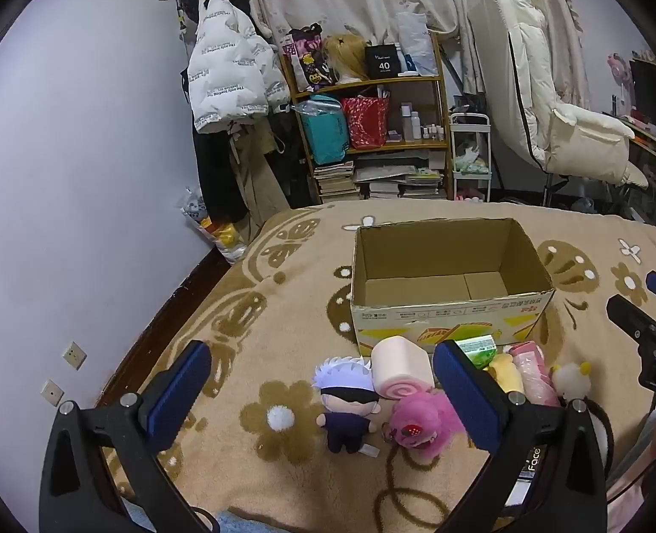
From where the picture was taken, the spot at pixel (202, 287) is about 1.296 meters away.
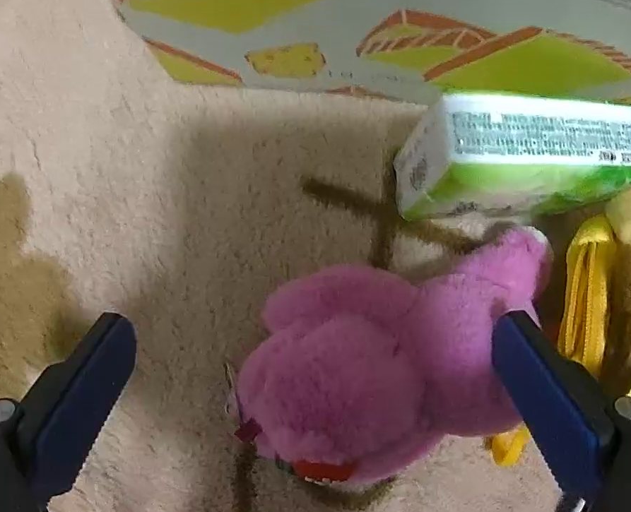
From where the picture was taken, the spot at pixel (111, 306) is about 0.149 meters away.
